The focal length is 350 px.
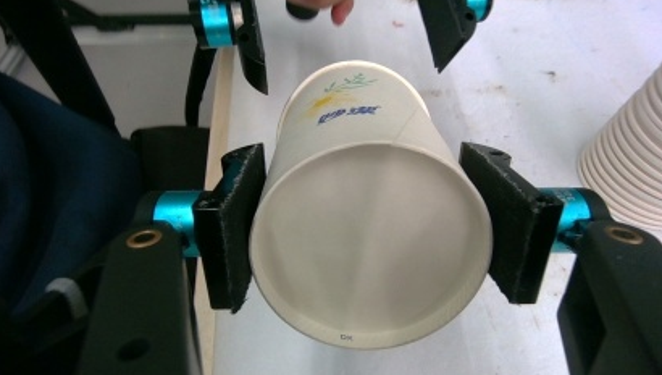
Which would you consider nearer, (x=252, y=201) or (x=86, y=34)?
(x=252, y=201)

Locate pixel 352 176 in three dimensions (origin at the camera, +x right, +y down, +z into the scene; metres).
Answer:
(0.004, -0.002, 0.071)

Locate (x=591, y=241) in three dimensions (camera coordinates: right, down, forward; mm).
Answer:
(48, 10, 63)

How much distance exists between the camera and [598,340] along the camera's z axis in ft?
0.21

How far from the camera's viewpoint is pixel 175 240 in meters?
0.07

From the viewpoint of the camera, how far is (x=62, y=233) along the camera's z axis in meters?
0.24

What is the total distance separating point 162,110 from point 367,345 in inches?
47.23

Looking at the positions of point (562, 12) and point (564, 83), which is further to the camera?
point (562, 12)

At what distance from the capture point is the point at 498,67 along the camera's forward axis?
28.8 centimetres

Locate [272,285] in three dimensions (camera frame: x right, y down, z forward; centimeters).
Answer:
(-1.4, 2.3, 8.4)

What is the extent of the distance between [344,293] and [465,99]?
229mm

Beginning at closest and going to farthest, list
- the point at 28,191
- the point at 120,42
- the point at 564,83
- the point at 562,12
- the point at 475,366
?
the point at 475,366 → the point at 28,191 → the point at 564,83 → the point at 562,12 → the point at 120,42

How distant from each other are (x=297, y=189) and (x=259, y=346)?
131mm

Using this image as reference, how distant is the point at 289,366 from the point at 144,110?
1156 millimetres

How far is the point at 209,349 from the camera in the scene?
17.2 centimetres

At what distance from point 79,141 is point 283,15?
20.7cm

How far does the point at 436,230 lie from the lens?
75 millimetres

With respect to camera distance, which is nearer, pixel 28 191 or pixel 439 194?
pixel 439 194

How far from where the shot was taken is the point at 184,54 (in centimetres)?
126.6

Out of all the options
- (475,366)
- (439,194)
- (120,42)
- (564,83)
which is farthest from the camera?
(120,42)

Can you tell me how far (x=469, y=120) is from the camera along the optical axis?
25.5cm

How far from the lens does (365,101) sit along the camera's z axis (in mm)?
92

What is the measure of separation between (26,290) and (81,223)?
0.163 feet
